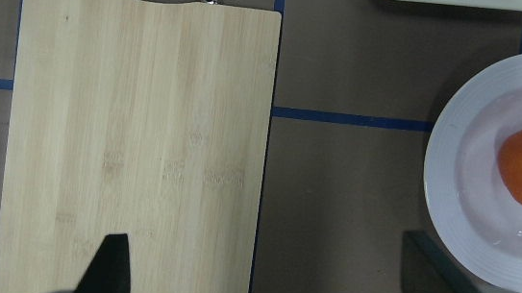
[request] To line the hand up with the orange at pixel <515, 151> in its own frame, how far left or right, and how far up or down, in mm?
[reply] Right 247 mm, then down 27 mm
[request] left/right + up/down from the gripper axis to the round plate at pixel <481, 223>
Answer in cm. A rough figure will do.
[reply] Right 22 cm, then down 10 cm
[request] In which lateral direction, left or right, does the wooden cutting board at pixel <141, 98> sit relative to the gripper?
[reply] Left
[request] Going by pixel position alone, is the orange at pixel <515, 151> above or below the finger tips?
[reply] Above
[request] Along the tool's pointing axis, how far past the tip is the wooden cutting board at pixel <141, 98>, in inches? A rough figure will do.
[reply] About 10 in
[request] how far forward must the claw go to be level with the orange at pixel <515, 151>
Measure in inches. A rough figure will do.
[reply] About 9 in
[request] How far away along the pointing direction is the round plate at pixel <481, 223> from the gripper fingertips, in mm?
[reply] About 243 mm
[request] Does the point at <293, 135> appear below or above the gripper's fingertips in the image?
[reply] Above
